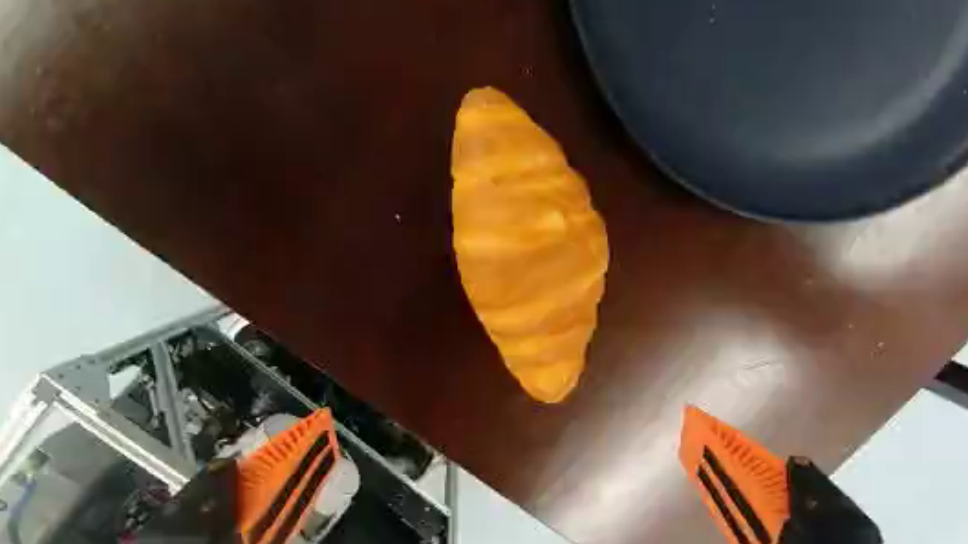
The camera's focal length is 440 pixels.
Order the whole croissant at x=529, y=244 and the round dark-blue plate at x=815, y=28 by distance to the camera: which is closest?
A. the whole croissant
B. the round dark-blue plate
A
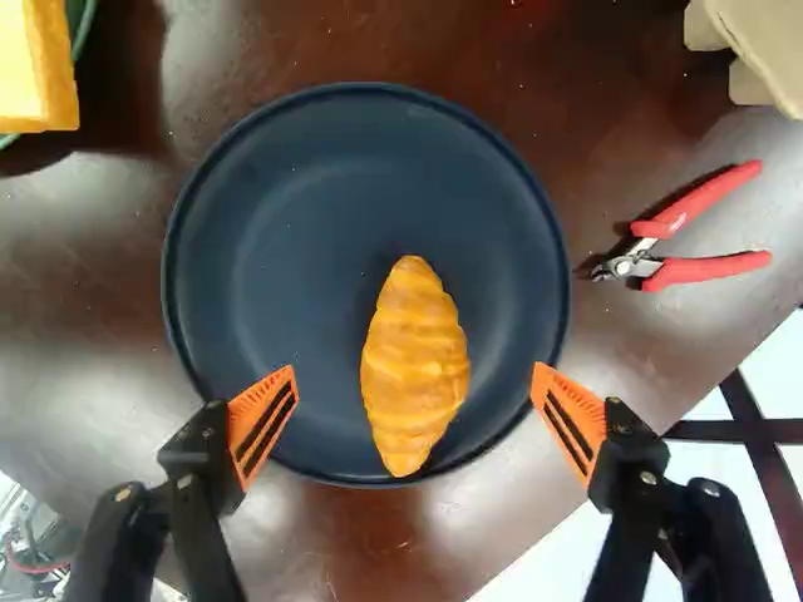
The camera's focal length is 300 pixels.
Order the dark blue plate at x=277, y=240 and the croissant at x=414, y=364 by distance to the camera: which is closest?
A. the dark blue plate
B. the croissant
B
